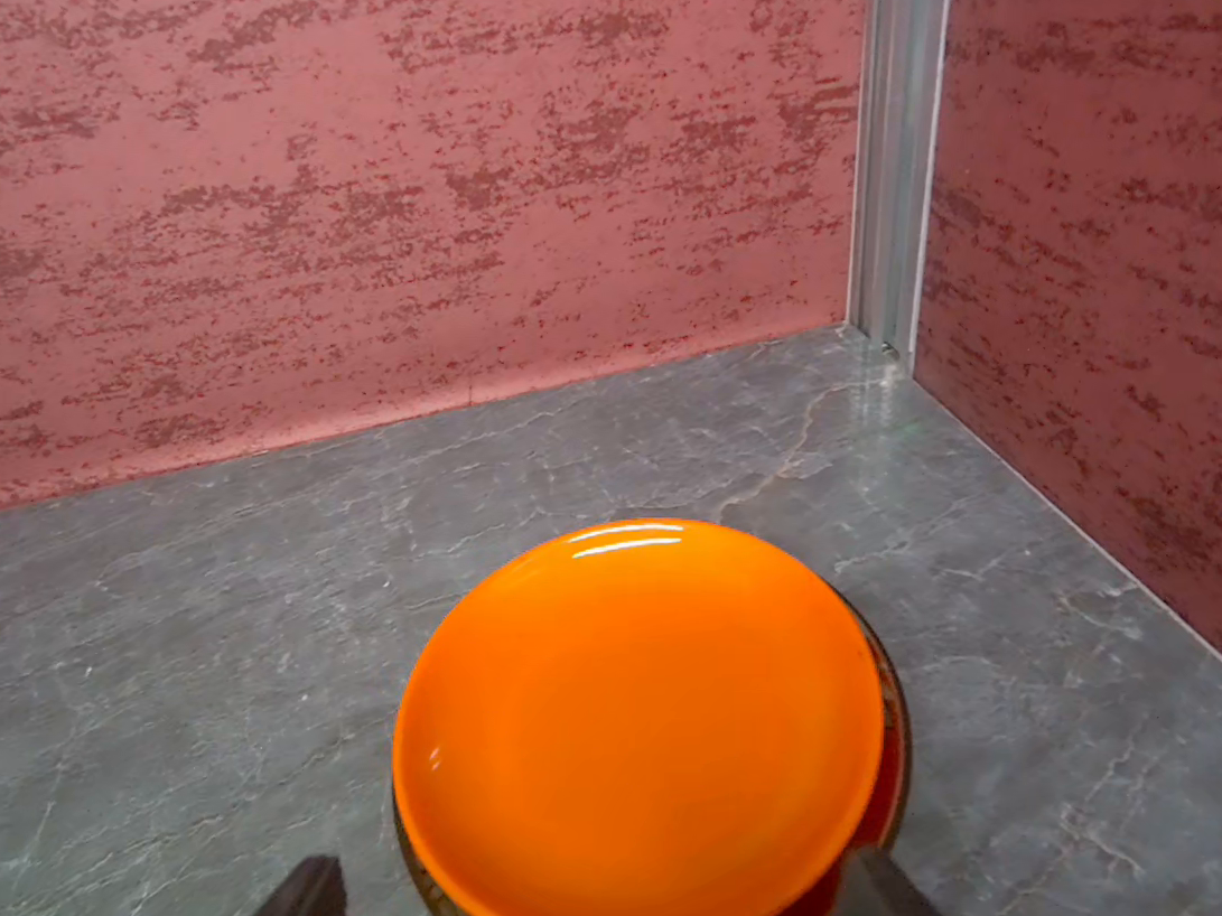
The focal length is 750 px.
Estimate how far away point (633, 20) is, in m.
0.41
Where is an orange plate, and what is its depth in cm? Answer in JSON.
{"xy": [641, 716], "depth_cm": 25.3}
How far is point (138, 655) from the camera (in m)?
0.33
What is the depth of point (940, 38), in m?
0.41
